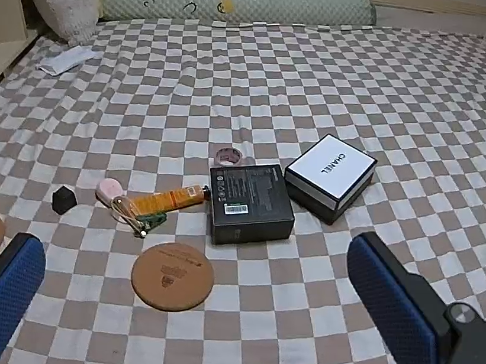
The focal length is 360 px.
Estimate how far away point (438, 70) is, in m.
0.820
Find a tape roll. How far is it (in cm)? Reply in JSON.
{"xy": [229, 155], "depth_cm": 55.7}
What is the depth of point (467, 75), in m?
0.794
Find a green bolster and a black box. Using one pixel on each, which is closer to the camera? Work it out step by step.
Green bolster: pixel (232, 2), depth ≈ 104.9 cm
Black box: pixel (250, 203), depth ≈ 44.9 cm
Depths: 44.9 < 104.9
Closer to the camera: black box
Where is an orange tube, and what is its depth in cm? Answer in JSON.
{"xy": [170, 198], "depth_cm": 50.0}
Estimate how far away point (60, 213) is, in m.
0.470
